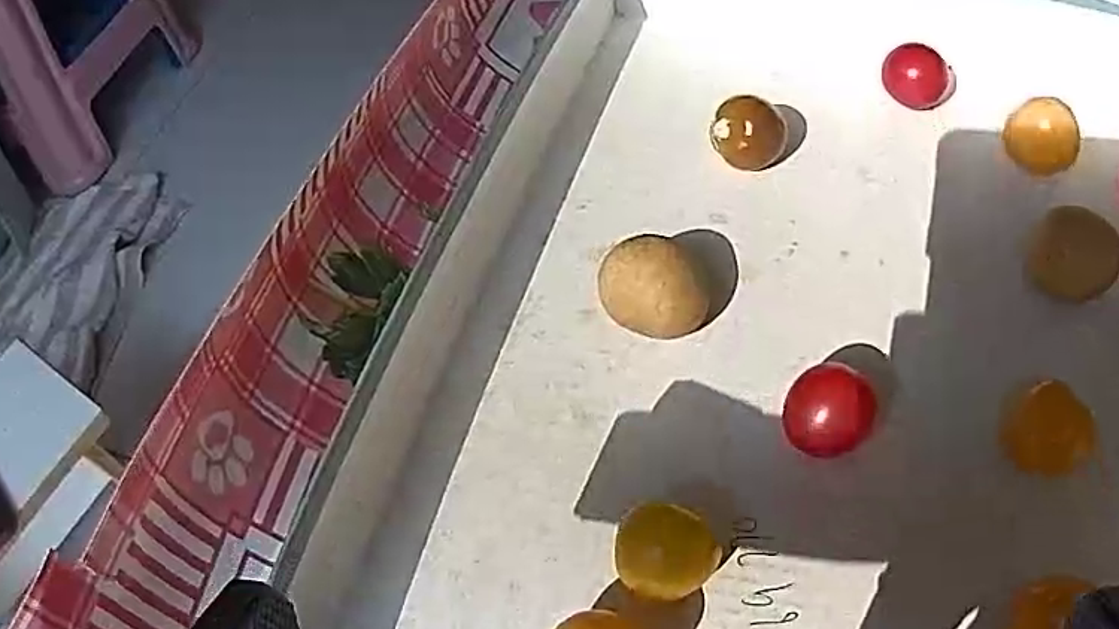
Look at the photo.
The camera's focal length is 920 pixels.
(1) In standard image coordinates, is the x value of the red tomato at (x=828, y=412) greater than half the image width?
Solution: Yes.
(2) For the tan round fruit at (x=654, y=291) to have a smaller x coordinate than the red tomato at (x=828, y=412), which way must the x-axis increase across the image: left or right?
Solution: Right.
